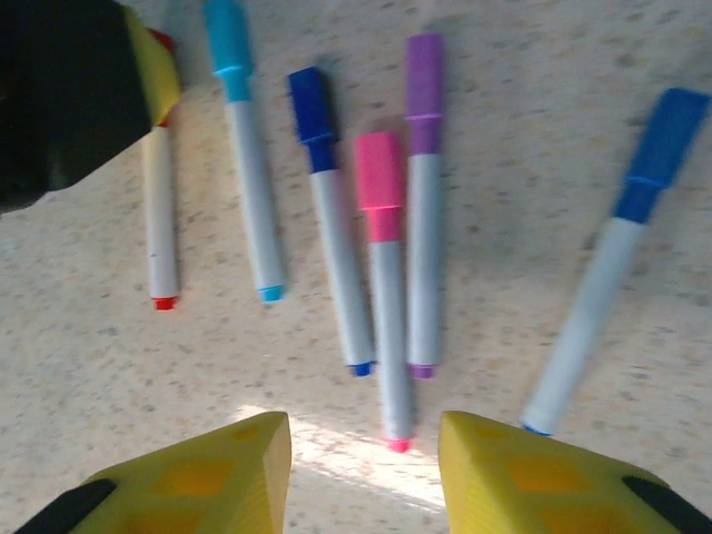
1. To put a marker next to the purple cap seen at column 424, row 116 on the side nearest the blue cap seen at column 675, row 121, should it go on the left or right of the purple cap seen at column 424, row 116 in the photo?
Right.
2. After a vertical flip of this frame, where would the blue cap seen at column 675, row 121 appear: right or left?
Right.
